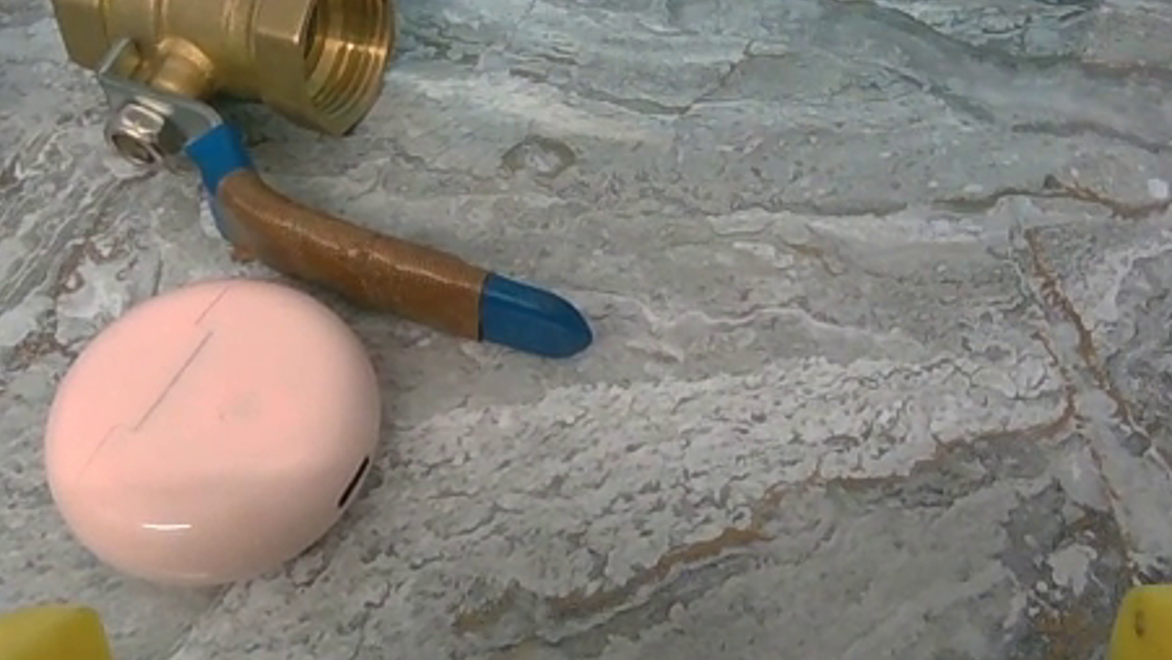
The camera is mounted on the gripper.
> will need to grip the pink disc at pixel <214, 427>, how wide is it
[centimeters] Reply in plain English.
Roughly 4.8 centimetres.
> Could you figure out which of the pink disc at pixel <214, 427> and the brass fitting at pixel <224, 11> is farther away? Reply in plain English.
The brass fitting is more distant.
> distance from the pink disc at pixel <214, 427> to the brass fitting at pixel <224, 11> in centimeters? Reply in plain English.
Just about 8.1 centimetres.
